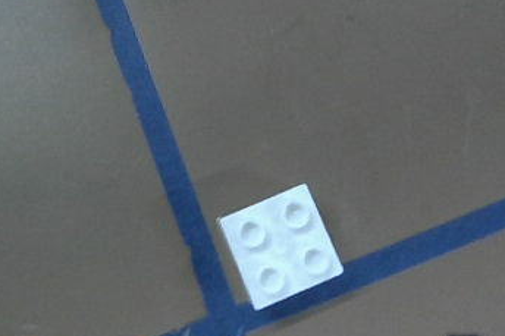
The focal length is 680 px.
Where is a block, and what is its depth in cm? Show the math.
Location: (278, 239)
Opposite edges: (262, 202), (299, 291)
Apparent size = sqrt((299 - 262)**2 + (291 - 202)**2) = 96 px
Real size ~ 3.1 cm
Depth = focal length * real size / apparent size = 680 * 3.1 / 96 = 22.0 cm
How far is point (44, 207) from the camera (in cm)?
24.7
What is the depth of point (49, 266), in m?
0.244
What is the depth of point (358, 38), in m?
0.257
